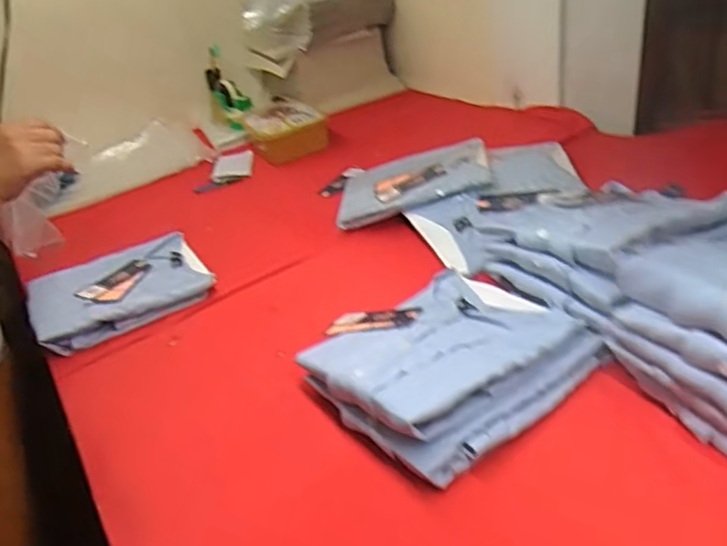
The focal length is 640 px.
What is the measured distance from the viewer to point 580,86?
129.9 centimetres

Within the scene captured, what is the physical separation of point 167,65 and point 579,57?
40.68 inches

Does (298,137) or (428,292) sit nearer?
(428,292)

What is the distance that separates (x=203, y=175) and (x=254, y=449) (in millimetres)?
875

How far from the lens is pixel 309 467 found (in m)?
0.681

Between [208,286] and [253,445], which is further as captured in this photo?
[208,286]

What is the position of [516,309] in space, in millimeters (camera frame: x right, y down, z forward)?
(179, 42, 745)

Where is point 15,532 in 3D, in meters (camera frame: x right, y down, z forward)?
(-0.534, 0.398, 0.978)

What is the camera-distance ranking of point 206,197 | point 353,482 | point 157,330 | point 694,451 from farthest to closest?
1. point 206,197
2. point 157,330
3. point 353,482
4. point 694,451

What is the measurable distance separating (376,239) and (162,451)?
481 mm

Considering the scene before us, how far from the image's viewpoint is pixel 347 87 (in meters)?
1.717

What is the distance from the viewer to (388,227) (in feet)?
3.476

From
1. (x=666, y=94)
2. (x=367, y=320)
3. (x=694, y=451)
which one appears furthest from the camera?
(x=666, y=94)

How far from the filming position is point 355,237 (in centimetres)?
105.9

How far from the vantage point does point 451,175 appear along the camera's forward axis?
1054 millimetres

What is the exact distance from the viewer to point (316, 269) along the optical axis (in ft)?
3.255

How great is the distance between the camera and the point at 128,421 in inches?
29.88

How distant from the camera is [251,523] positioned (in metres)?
0.652

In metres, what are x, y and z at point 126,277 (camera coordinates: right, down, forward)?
(-0.383, 0.007, 1.031)

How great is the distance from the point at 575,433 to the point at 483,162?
1.824 feet

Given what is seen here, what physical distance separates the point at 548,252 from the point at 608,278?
0.075 metres

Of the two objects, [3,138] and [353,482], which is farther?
[3,138]

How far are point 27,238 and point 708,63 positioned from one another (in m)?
1.438
